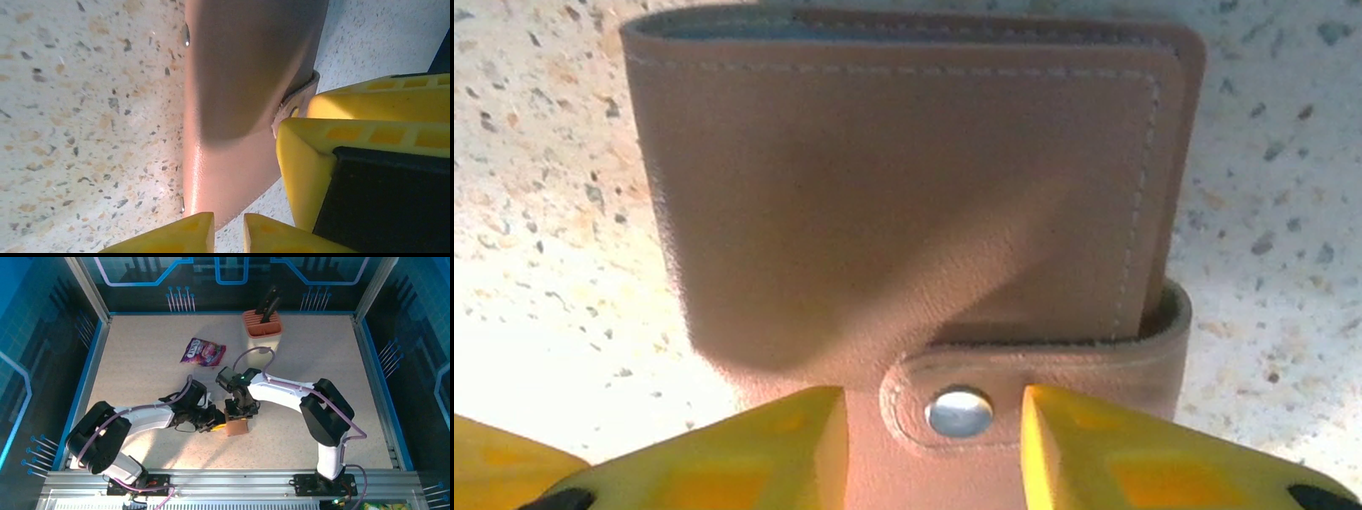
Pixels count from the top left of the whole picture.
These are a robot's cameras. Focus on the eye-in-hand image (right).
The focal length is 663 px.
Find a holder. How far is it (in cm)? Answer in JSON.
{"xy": [905, 184], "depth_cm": 8.9}
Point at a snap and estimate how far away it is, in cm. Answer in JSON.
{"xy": [963, 412], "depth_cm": 10.0}
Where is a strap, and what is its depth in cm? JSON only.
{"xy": [1106, 353], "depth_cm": 9.6}
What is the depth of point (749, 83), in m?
0.09
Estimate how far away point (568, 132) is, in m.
0.11
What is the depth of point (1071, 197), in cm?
8.8
